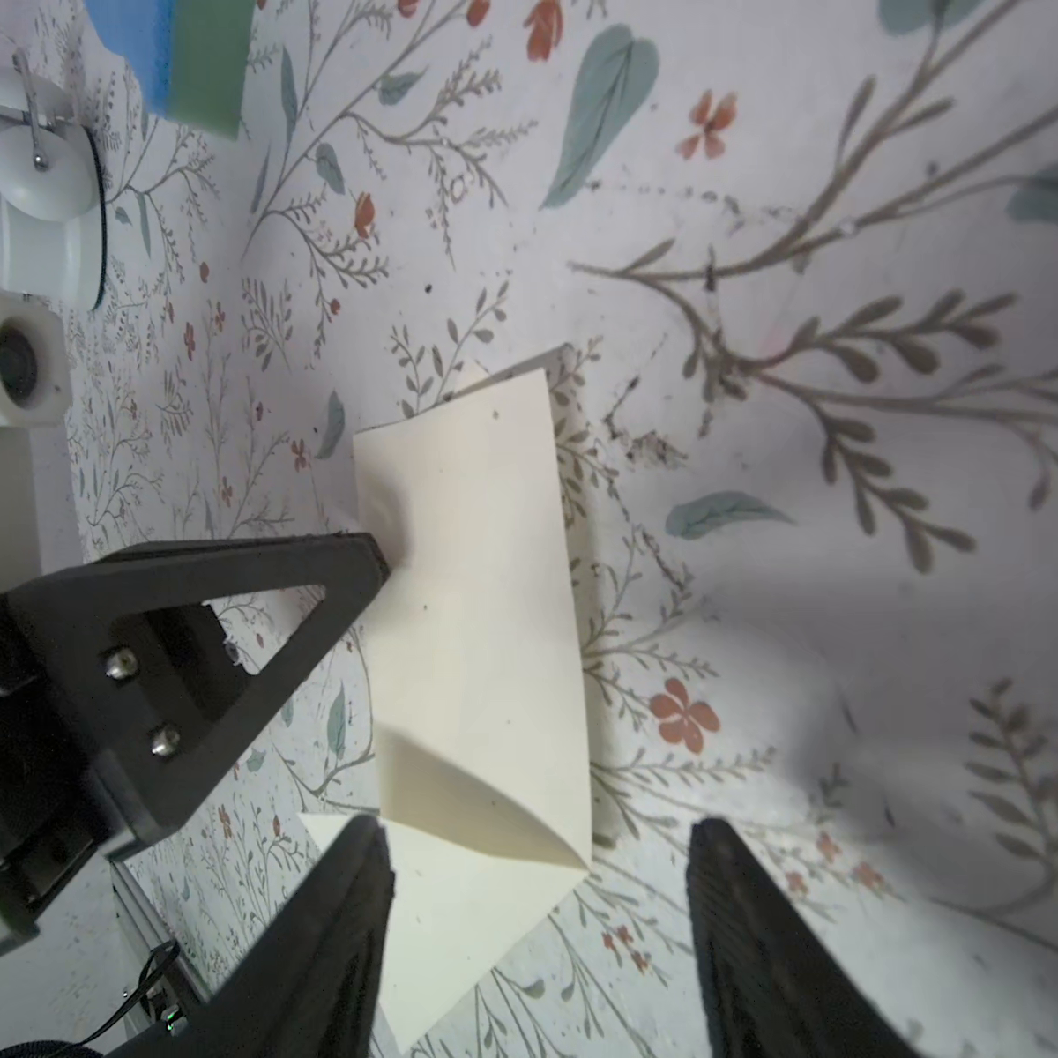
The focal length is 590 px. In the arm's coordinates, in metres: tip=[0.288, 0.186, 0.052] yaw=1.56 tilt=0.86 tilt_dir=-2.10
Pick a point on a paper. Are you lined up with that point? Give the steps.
Paper: at (471, 644)
Spot straight below the gripper: (671, 764)
Gap right in the picture ≈ -0.063 m
Gap up in the picture ≈ 0.012 m
Picture right, in the arm's axes = (cos(yaw), sin(yaw)) = (cos(1.56), sin(1.56)) = (0.011, 1.000)
Picture up, in the arm's axes = (-sin(yaw), cos(yaw)) = (-1.000, 0.011)
Move = gap right × picture right + gap up × picture up = -0.063 × (0.011, 1.000) + 0.012 × (-1.000, 0.011) = (-0.013, -0.063) m
Target = tip + move = (0.288, 0.186) + (-0.013, -0.063) = (0.275, 0.123) m
Length of the move = √((-0.013)² + (-0.063)²) = 0.064 m
Lined up (within 0.02 m)? 0.064 ≥ 0.02, so no
